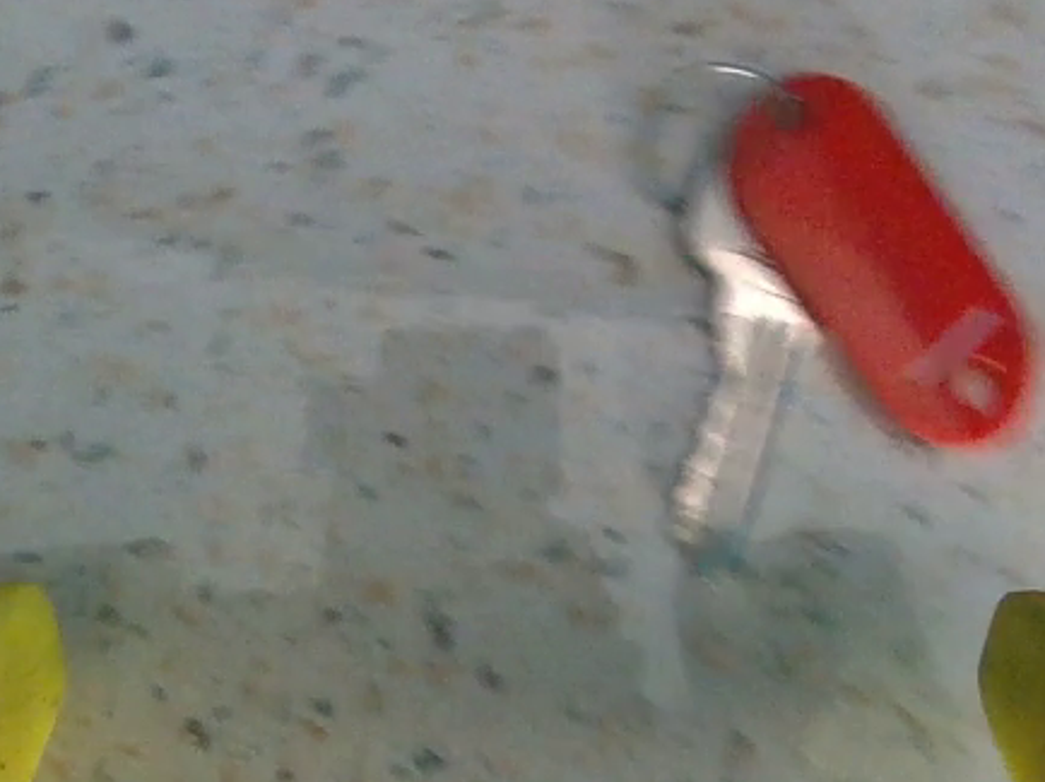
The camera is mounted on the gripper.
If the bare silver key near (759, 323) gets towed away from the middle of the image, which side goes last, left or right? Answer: left
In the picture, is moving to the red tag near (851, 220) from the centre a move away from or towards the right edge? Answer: towards
